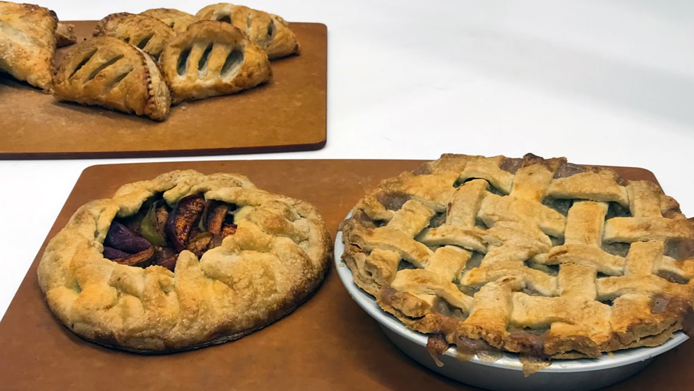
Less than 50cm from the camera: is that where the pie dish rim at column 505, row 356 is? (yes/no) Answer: no
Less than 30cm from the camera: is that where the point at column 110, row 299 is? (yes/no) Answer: no
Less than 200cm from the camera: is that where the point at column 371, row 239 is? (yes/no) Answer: yes
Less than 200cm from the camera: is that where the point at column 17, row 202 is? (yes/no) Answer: yes
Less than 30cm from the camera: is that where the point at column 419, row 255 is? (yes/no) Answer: no
